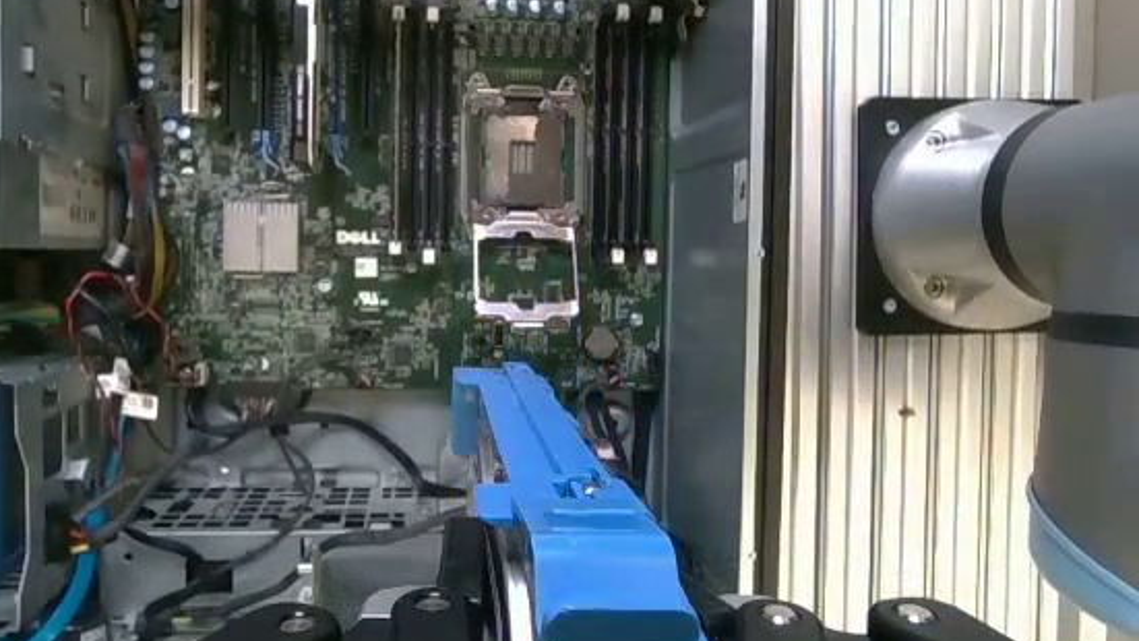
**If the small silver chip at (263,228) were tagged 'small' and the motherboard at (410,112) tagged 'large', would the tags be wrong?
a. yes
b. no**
b

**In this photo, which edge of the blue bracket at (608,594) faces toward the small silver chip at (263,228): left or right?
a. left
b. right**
a

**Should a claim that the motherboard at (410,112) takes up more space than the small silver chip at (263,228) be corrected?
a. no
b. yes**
a

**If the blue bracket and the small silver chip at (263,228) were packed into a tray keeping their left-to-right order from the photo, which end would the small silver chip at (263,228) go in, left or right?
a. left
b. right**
a

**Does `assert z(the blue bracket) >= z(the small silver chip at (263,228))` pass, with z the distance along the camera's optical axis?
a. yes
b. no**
b

